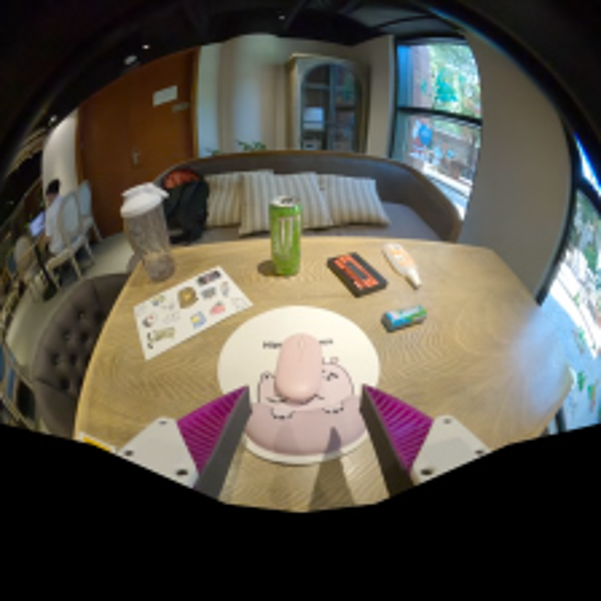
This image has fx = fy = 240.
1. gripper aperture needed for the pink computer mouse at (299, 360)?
5.8 cm
